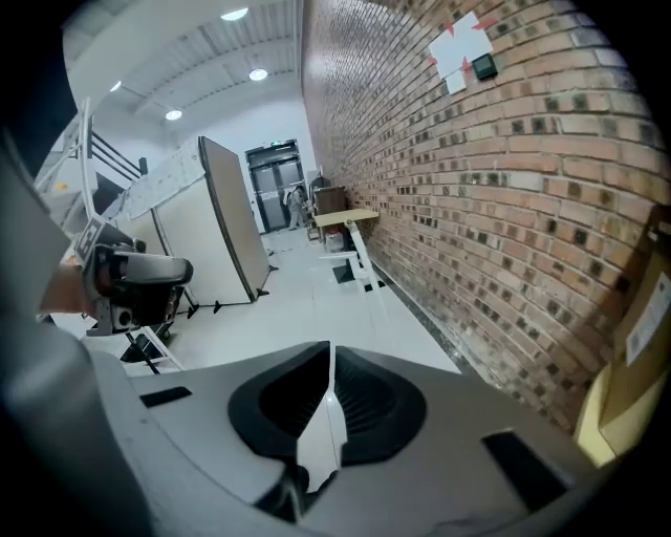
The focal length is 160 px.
Work out how far the surface at (198, 180) is from the surface at (207, 147). Reply in plain English.
=> The vector from the surface at (198, 180) to the surface at (207, 147) has a length of 0.34 m.
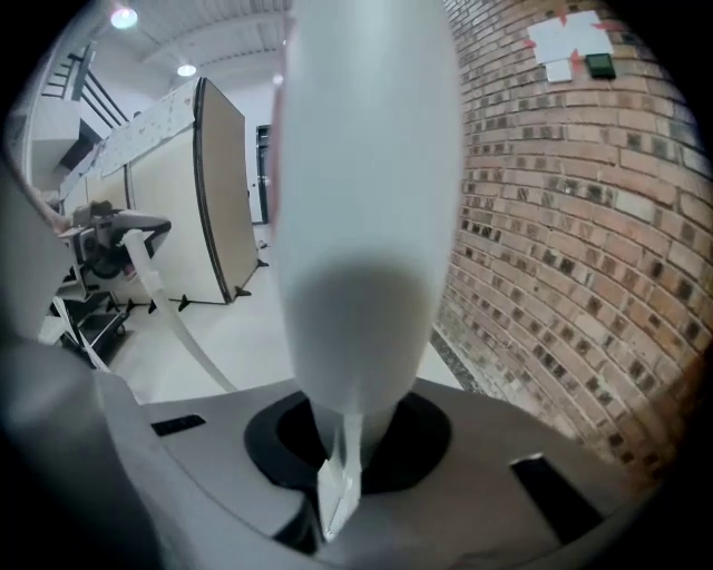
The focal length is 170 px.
Work out how far the surface at (269, 277) is from the surface at (243, 263). Reply in plain English.
=> The vector from the surface at (269, 277) to the surface at (243, 263) has a length of 0.32 m.
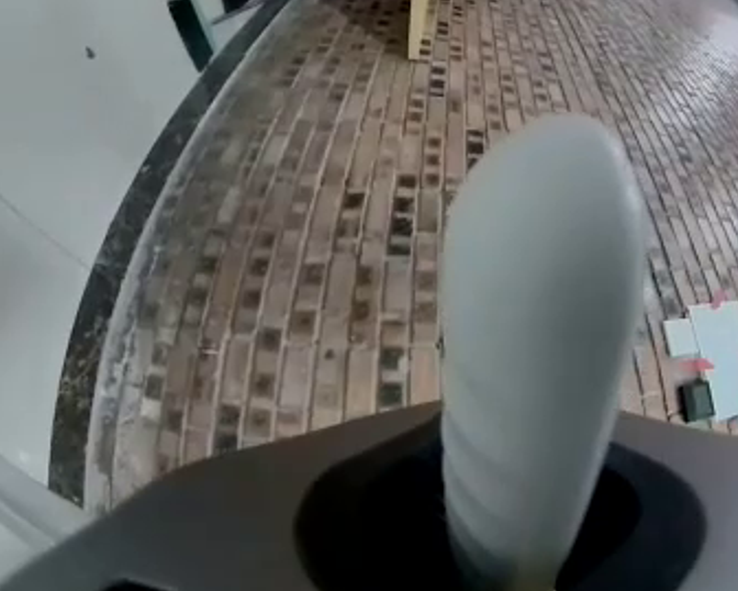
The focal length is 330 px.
Work out how far the surface at (537, 18) is from the surface at (717, 82). Reply in plain English.
=> The vector from the surface at (537, 18) to the surface at (717, 82) has a length of 1.12 m.
